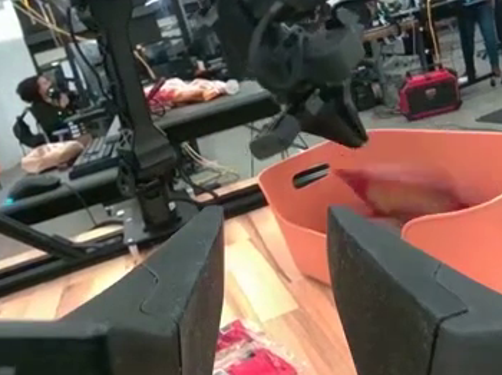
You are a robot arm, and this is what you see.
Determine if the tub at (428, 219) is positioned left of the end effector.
No
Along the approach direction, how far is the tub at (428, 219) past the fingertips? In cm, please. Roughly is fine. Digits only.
19
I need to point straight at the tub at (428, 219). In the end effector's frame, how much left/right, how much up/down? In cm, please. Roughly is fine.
right by 12; down by 11
